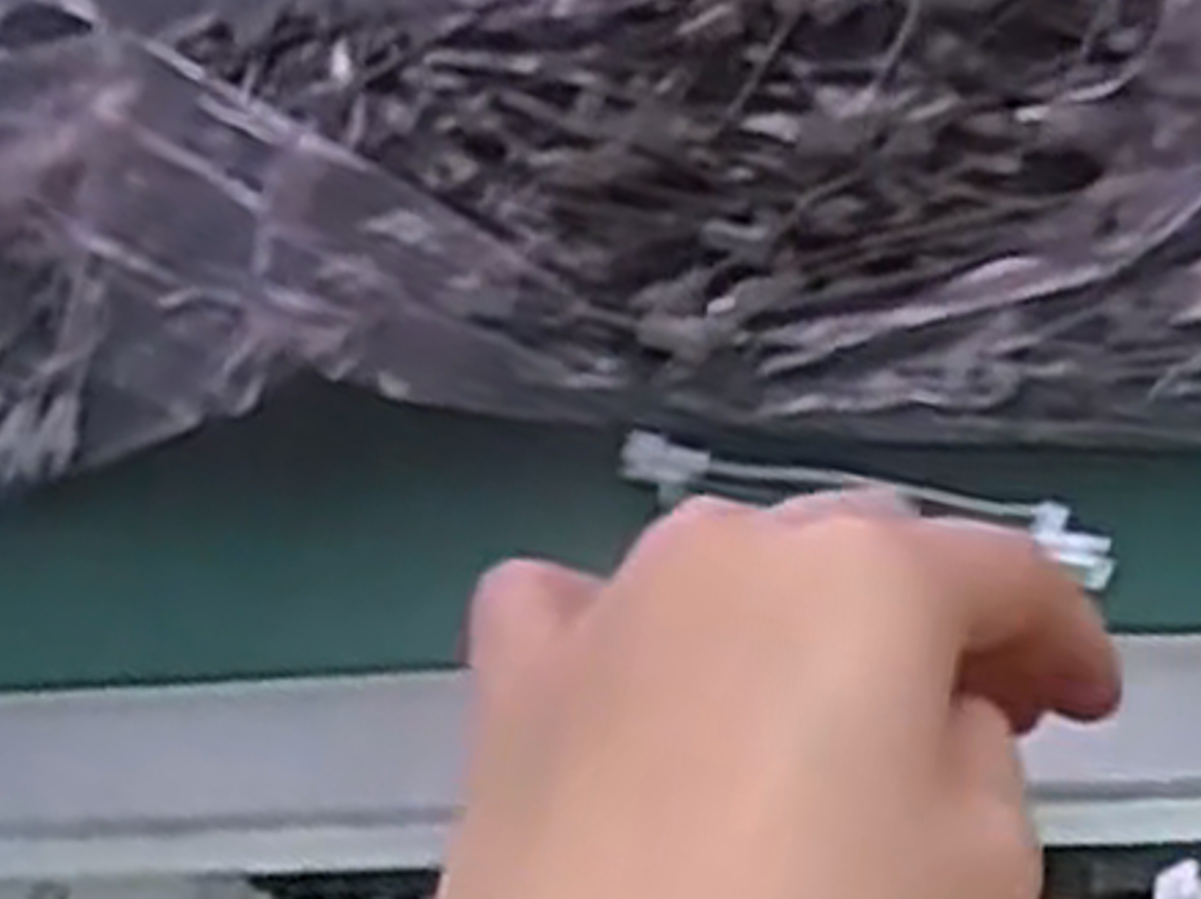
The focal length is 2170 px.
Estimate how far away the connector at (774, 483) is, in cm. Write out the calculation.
Edges: (618, 455), (1115, 554)
Actual span: about 11.0 cm
Span in pixels = sqrt((1115 - 618)^2 + (554 - 455)^2) = 507 px
Depth = focal length * actual span / span in pixels = 2170 * 11.0 / 507 = 47.1 cm
